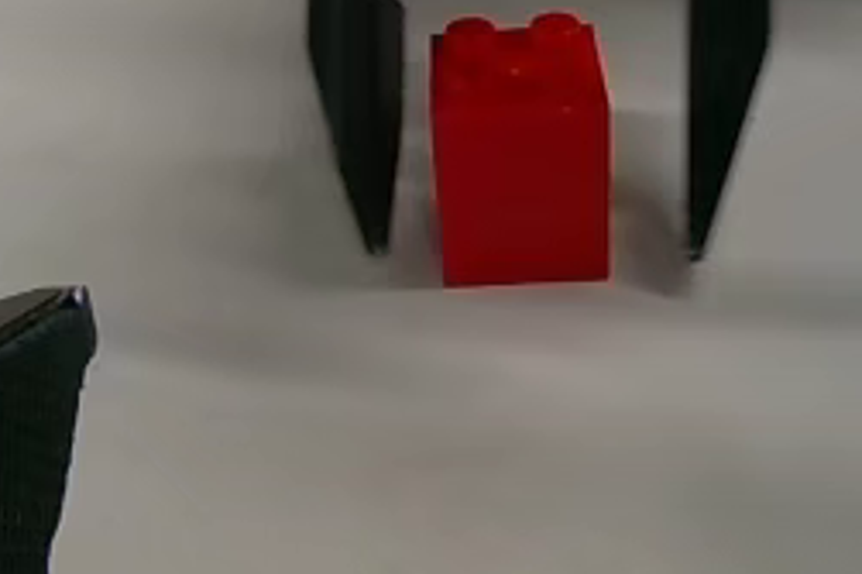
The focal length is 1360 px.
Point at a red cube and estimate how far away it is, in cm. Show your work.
Position in the image: (520, 149)
Opposite edges: (520, 29), (520, 283)
Size in pixels = 283 - 29 = 254 px
Physical size ~ 4.7 cm
Distance = focal length * physical size / size in pixels = 1360 * 4.7 / 254 = 25.2 cm
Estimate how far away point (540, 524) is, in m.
0.212
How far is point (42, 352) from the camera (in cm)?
9.2
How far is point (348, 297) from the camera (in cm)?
26.0
